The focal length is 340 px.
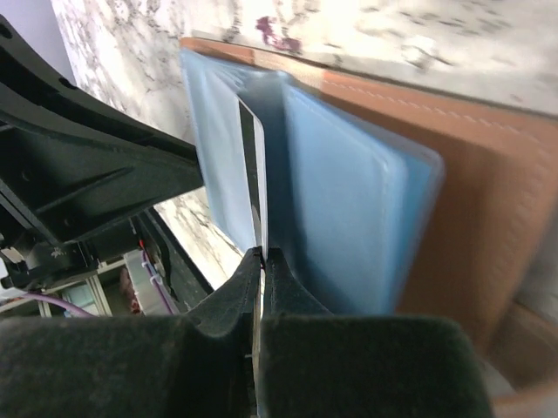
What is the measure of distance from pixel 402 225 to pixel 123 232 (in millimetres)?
420

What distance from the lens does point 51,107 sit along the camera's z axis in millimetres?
171

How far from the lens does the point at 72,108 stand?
0.564 ft

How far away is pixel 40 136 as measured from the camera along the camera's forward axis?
0.149 m

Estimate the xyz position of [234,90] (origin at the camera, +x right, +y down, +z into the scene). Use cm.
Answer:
(-1.6, -4.1, 11.5)

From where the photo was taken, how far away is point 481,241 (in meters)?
0.078

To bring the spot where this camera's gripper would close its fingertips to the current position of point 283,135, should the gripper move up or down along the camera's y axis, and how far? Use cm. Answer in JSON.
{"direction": "up", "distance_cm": 4.5}

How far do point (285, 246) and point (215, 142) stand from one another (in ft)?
0.180

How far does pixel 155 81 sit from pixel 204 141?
0.330 ft

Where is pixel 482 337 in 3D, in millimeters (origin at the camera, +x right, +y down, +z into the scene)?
(51, 32, 87)

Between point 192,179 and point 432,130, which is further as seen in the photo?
point 192,179

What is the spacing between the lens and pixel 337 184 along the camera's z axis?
0.098m

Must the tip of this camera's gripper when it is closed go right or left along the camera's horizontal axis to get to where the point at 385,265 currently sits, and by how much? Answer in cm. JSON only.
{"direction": "right", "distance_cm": 3.3}

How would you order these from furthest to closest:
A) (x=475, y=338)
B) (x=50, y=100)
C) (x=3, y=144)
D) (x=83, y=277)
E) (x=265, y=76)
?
(x=83, y=277), (x=50, y=100), (x=3, y=144), (x=265, y=76), (x=475, y=338)

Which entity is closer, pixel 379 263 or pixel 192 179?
pixel 379 263

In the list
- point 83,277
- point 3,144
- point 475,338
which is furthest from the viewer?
point 83,277

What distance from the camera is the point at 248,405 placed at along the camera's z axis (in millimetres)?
71

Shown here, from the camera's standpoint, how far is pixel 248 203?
0.140 m

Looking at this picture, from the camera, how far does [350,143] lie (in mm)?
89

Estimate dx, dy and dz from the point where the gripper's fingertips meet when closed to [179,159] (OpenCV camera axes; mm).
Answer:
(-48, -47, 30)

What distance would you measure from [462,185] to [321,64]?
55 mm

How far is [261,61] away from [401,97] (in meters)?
0.062

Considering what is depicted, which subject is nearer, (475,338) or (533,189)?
(533,189)

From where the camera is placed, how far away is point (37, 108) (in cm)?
15.0

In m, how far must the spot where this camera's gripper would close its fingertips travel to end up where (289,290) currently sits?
0.055

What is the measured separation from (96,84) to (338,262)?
1.346 ft

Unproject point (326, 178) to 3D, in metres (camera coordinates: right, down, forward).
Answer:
(0.013, -0.010, 0.102)
